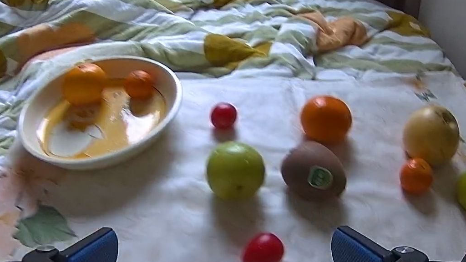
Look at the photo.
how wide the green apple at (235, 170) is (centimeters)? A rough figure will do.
Around 5cm
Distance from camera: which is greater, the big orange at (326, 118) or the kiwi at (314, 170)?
The big orange
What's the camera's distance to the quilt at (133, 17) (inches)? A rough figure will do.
Around 36in
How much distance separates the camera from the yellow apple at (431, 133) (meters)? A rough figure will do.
Around 0.31m
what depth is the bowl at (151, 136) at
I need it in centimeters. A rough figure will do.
Around 32cm
